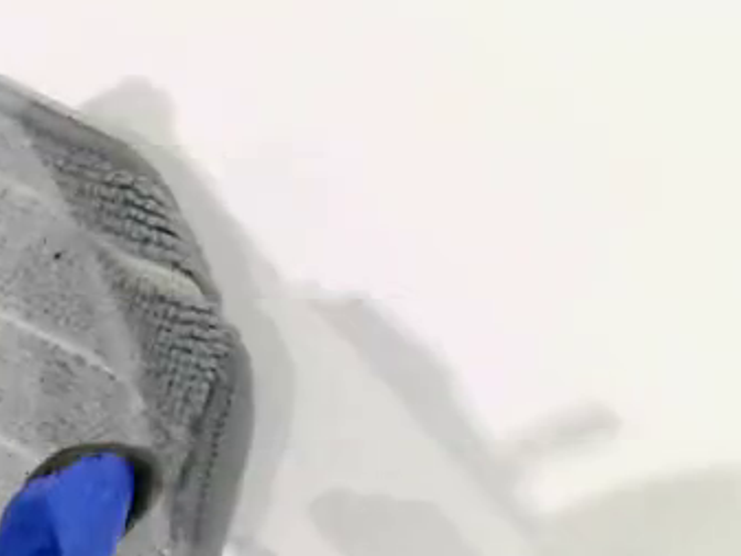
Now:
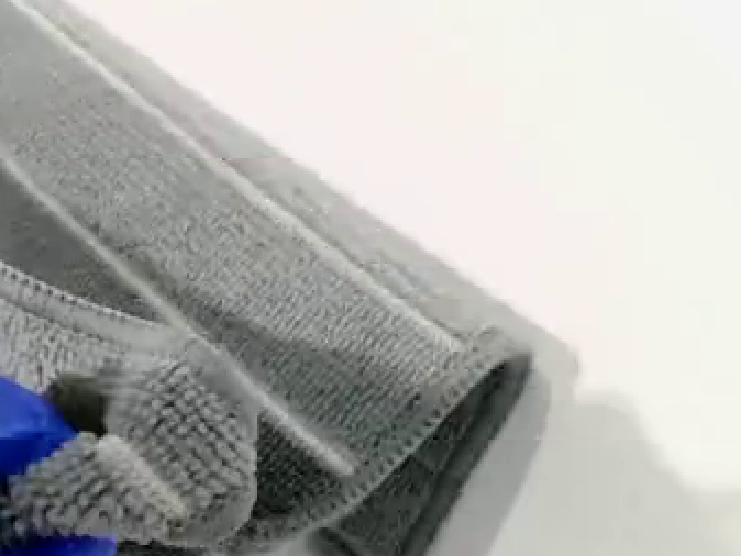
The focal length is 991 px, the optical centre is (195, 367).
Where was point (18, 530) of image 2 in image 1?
moved
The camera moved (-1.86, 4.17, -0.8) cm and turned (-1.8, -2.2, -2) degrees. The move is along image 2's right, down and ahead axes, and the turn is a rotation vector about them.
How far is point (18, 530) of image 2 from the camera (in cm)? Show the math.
Match in image 1: it moved, so can't triangulate
Depth by eye ≈ 12.2 cm
